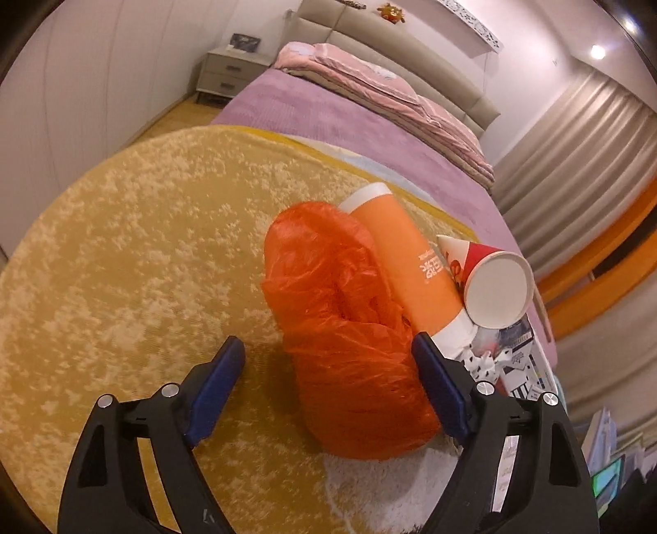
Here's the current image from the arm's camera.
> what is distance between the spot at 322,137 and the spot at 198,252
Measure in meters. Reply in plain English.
Estimated: 0.682m.
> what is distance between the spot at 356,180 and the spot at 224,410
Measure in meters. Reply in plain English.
Estimated: 0.217m.
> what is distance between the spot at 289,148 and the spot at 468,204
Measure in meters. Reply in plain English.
Estimated: 1.112m.
